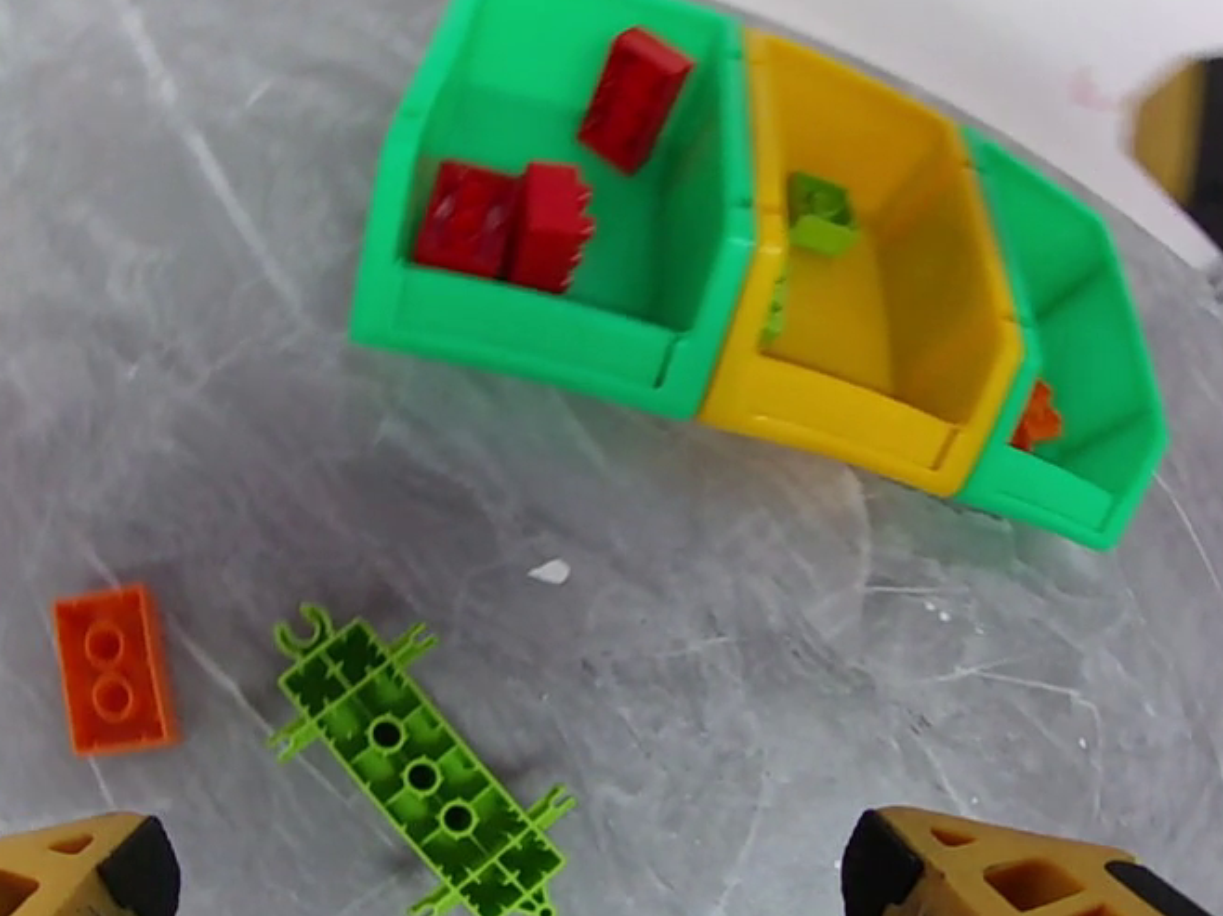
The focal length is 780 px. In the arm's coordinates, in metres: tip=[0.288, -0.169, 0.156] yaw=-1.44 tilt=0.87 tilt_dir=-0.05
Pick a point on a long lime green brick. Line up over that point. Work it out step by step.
Long lime green brick: at (420, 770)
Spot straight below the gripper: (421, 811)
Offset right in the image: about 0.000 m
Offset up in the image: about 0.013 m
Image right, in the arm's axes = (cos(yaw), sin(yaw)) = (cos(-1.44), sin(-1.44)) = (0.130, -0.991)
Image up, in the arm's axes = (-sin(yaw), cos(yaw)) = (0.991, 0.130)
Move = offset right * image right + offset up * image up = 0.000 * (0.130, -0.991) + 0.013 * (0.991, 0.130) = (0.013, 0.002) m
Goal = tip + move = (0.288, -0.169) + (0.013, 0.002) = (0.301, -0.167) m
Length of the move = sqrt(0.013^2 + 0.002^2) = 0.013 m
Already lined up (within 0.02 m)? 0.013 < 0.02, so yes
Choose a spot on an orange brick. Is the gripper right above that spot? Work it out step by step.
Orange brick: at (114, 667)
Spot straight below the gripper: (421, 811)
Offset right in the image: about -0.094 m
Offset up in the image: about 0.035 m
Image right, in the arm's axes = (cos(yaw), sin(yaw)) = (cos(-1.44), sin(-1.44)) = (0.130, -0.991)
Image up, in the arm's axes = (-sin(yaw), cos(yaw)) = (0.991, 0.130)
Move = offset right * image right + offset up * image up = -0.094 * (0.130, -0.991) + 0.035 * (0.991, 0.130) = (0.022, 0.098) m
Goal = tip + move = (0.288, -0.169) + (0.022, 0.098) = (0.310, -0.071) m
Length of the move = sqrt(0.022^2 + 0.098^2) = 0.100 m
Lined up (within 0.02 m)? 0.100 >= 0.02, so no
